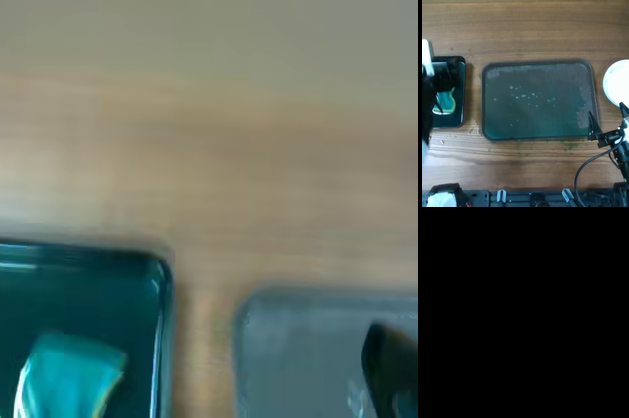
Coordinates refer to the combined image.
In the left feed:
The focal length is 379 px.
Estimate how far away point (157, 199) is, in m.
0.404
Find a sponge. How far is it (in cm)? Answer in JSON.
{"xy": [69, 374], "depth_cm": 27.3}
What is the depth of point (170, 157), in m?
0.436
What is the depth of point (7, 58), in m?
0.488
